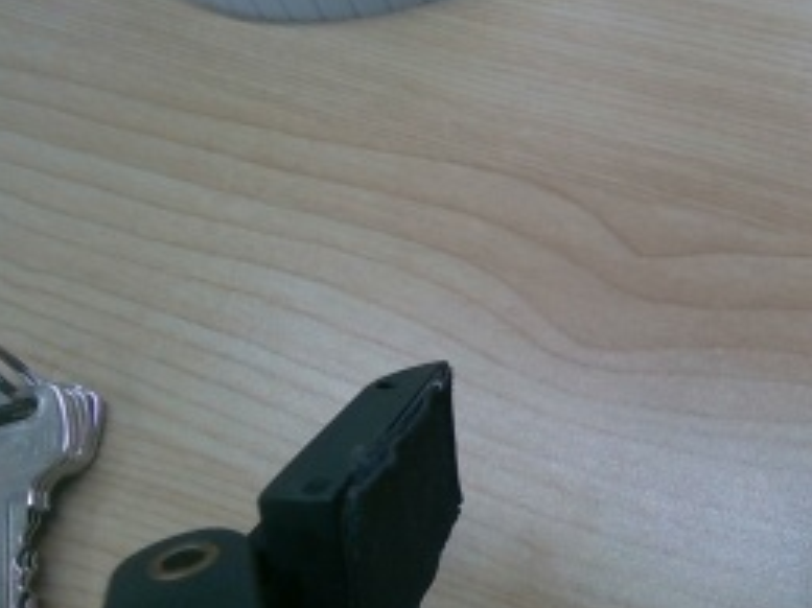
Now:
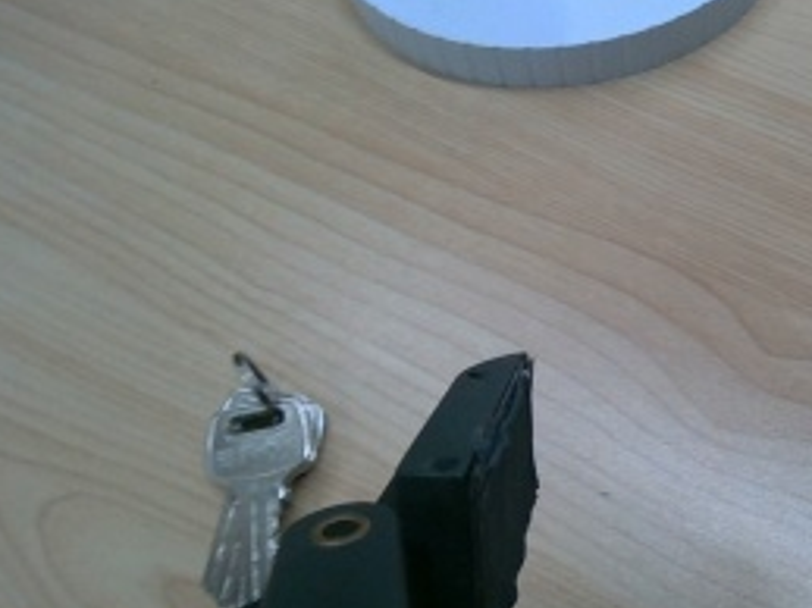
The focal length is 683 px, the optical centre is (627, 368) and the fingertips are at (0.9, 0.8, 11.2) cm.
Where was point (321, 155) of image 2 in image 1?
[111, 118]
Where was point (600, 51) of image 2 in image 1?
out of view
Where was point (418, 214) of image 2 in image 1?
[225, 165]
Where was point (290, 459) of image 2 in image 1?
[43, 456]
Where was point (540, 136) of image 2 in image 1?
[365, 65]
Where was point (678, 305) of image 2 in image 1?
[531, 218]
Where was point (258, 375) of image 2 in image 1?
[13, 364]
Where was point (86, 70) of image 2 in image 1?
out of view
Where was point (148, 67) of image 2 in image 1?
out of view
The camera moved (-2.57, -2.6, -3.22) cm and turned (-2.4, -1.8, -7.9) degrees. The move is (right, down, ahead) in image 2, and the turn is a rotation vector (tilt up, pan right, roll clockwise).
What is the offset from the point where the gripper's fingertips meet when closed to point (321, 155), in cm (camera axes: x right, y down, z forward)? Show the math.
Match in image 1: (111, 118)
Lens distortion: small
Without the rotation = (111, 118) rotated by (2.4, 1.8, 7.9) degrees = (176, 24)
Disparity in x = 176 − 321 = -145 px
Pixels from centre = 176 − 627 = -451 px
Depth = (focal length × move right − pixels from centre × move ahead) ÷ disparity = (683 × (-2.57) − (-451) × (-3.22)) ÷ (-145) = (-1755.31 − 1452.22) ÷ (-145) = -3207.53 ÷ (-145) = 22.1 cm
Right of the camera = (x − centre x) × depth ÷ focal length = (321 − 627) × 22.1 ÷ 683 = -9.9 cm
Down from the camera = (y − centre y) × depth ÷ focal length = (155 − 368) × 22.1 ÷ 683 = -6.9 cm
Offset = (right, down, depth) − fingertips = (-9.9, -6.9, 22.1) − (0.9, 0.8, 11.2) = (-10.8, -7.7, 10.9) cm
Between the fingers? no
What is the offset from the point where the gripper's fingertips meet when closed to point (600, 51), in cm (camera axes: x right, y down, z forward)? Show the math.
Match in image 1: out of view, so can't triangulate
Depth by eye ≈ 21.6 cm
Right of the camera = (x − centre x) × depth ÷ focal length = (600 − 627) × 21.6 ÷ 683 = -0.9 cm
Down from the camera = (y − centre y) × depth ÷ focal length = (51 − 368) × 21.6 ÷ 683 = -10.0 cm
Offset = (right, down, depth) − fingertips = (-0.9, -10.0, 21.6) − (0.9, 0.8, 11.2) = (-1.8, -10.8, 10.4) cm
Between the fingers? no
